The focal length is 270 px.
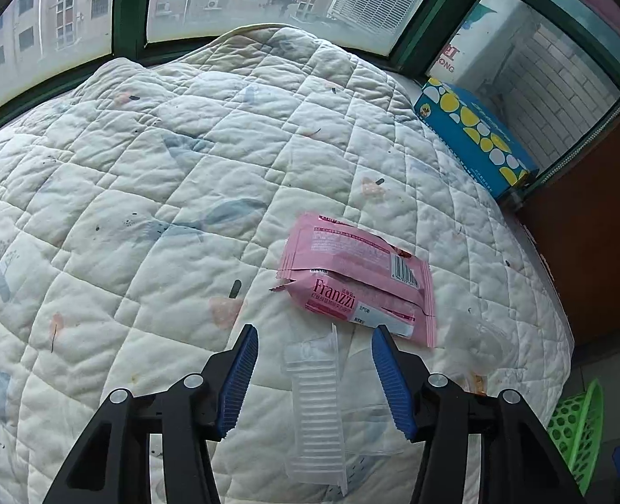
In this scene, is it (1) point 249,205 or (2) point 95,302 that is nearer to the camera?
(2) point 95,302

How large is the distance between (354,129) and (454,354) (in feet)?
0.894

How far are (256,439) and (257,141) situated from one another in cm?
24.5

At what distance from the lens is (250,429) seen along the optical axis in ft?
0.420

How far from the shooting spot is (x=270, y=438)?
12.8cm

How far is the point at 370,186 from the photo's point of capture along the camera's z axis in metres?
0.254

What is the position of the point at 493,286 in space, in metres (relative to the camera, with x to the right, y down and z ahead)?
(0.212, 0.038, 0.252)

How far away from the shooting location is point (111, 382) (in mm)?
112

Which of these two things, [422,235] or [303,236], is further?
[422,235]

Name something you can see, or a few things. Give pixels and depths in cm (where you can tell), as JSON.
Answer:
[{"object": "white quilt", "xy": [141, 186], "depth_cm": 17.9}, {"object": "blue tissue box", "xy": [473, 136], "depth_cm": 32.4}, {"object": "clear ribbed plastic tray", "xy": [316, 410]}, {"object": "pink Franzzi wrapper", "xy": [356, 279], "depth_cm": 17.0}]

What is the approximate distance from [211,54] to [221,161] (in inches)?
9.14

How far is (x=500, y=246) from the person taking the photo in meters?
0.292

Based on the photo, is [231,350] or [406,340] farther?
[406,340]

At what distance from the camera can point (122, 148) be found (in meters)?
0.187

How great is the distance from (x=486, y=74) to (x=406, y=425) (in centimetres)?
103.5

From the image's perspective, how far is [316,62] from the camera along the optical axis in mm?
341

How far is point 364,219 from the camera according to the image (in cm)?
23.0

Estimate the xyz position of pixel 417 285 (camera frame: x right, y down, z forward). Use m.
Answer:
(0.083, 0.025, 0.193)
